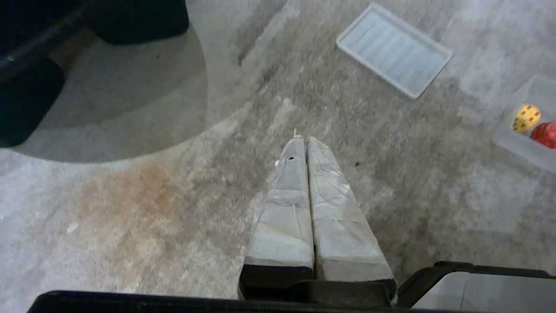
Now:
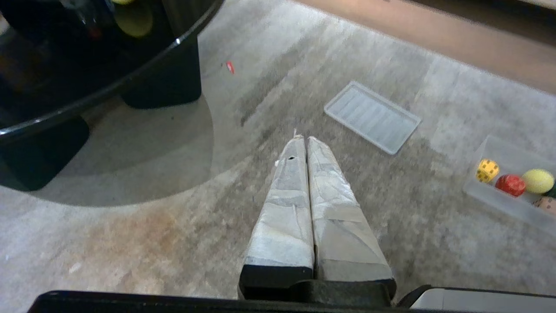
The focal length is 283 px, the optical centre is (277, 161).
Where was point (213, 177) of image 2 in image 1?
[210, 127]
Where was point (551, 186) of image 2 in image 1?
out of view
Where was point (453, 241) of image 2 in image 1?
[473, 198]
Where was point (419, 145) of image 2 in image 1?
[447, 86]
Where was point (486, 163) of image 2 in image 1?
[526, 109]
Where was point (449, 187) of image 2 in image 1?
[477, 137]
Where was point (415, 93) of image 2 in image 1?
[448, 18]
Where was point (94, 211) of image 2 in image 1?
[84, 168]
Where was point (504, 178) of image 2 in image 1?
[544, 127]
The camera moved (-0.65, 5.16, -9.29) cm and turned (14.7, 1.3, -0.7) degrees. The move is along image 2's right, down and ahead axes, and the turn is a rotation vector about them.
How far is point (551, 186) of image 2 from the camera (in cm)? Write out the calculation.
Match in image 1: out of view, so can't triangulate
Estimated depth ~ 74.0 cm
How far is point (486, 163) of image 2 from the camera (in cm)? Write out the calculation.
Match in image 1: (526, 109)
Lens distortion: small
With the camera's turn undone = (526, 109) rotated by (-14.7, -1.3, 0.7) degrees = (512, 185)
Disparity in x = 512 - 486 = 26 px
Pixels from centre = 512 - 277 = 235 px
Depth = (focal length * move right - pixels from centre * move ahead) / disparity = (283 * (-0.65) - 235 * (-9.29)) / 26 = (-183.95 - (-2183.15)) / 26 = 1999.2 / 26 = 76.9 cm
